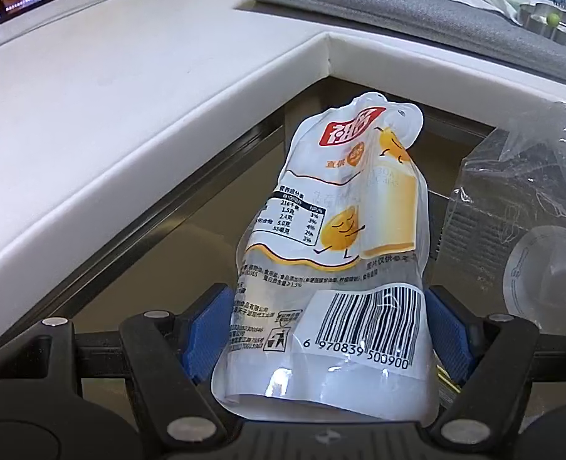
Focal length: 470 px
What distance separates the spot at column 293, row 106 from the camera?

0.381 m

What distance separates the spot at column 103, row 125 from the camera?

0.268 m

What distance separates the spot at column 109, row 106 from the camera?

0.285 m

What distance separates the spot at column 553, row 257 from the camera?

0.192 m

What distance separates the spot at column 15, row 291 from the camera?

0.203 m

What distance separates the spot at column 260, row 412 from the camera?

0.135 m

